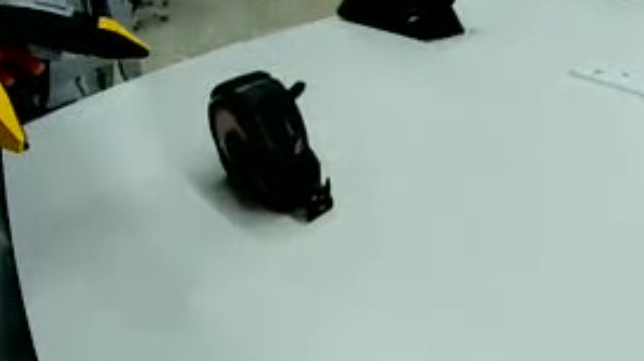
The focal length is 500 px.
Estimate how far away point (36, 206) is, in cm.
34.6
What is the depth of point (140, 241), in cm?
30.8
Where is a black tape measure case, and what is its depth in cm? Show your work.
Location: (260, 138)
Endpoints: (247, 73), (283, 210)
Apparent size = √((283 − 247)² + (210 − 73)²) = 142 px
True size ≈ 9.6 cm
Distance from the camera = focal length × true size / apparent size = 500 × 9.6 / 142 = 33.8 cm
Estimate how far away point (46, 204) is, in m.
0.348
